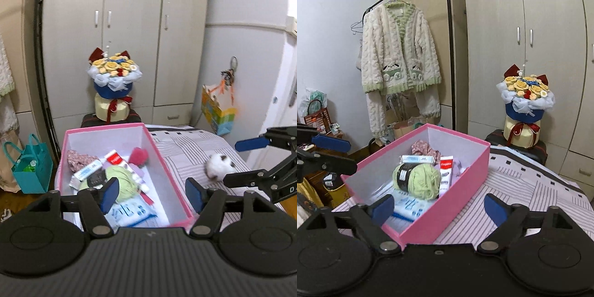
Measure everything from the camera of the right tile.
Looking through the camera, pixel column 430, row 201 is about 36.2 centimetres away.
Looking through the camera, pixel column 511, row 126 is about 79.6 centimetres away.
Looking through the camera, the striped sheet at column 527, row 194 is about 39.1 centimetres away.
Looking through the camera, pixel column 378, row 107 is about 104.7 centimetres away.
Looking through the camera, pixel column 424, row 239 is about 26.4 centimetres away.
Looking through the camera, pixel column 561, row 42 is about 59.6 centimetres away.
